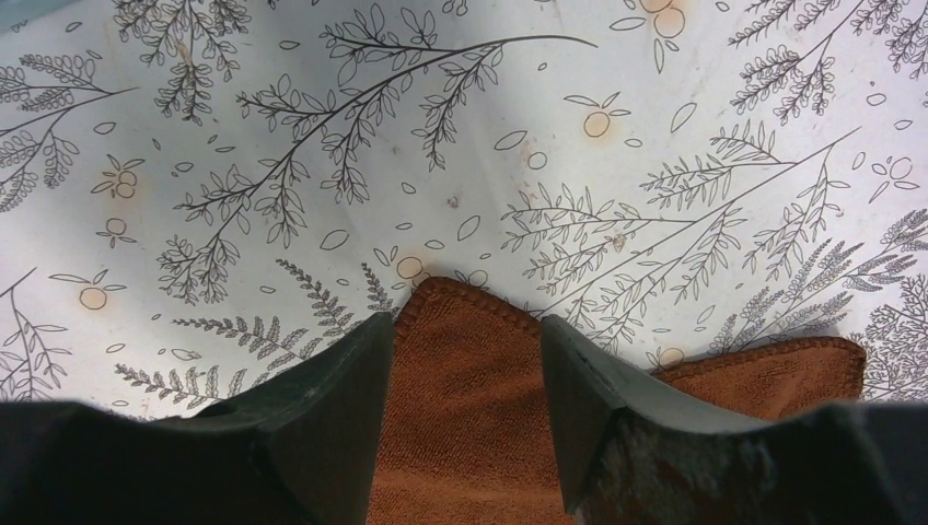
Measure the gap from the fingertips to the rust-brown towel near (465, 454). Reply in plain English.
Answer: Right now, the rust-brown towel near (465, 454) is 0.07 meters from the gripper tips.
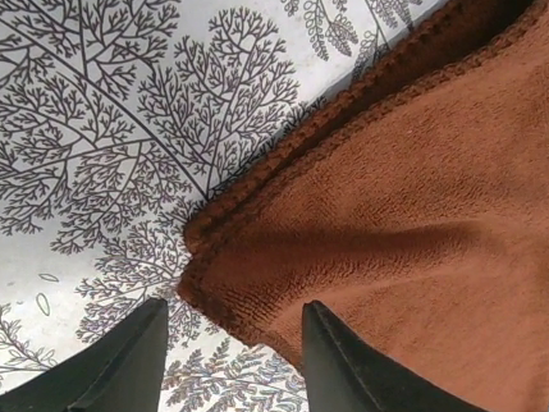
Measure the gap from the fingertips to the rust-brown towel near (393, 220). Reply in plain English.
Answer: Right now, the rust-brown towel near (393, 220) is 0.07 meters from the gripper tips.
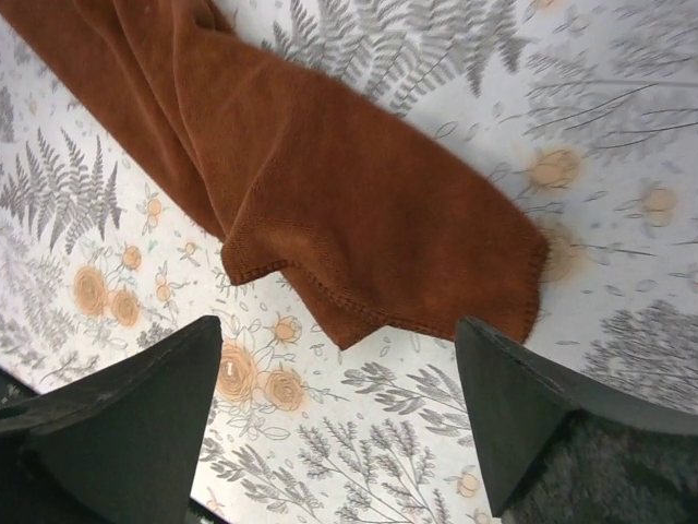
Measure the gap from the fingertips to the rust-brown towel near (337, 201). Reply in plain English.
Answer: Right now, the rust-brown towel near (337, 201) is 0.11 meters from the gripper tips.
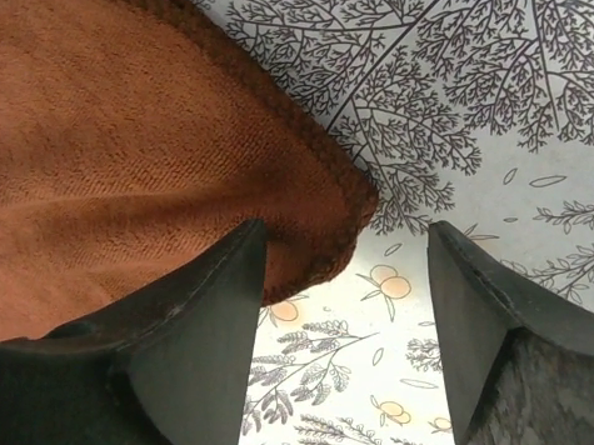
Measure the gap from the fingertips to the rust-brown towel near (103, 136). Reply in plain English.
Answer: Right now, the rust-brown towel near (103, 136) is 0.08 meters from the gripper tips.
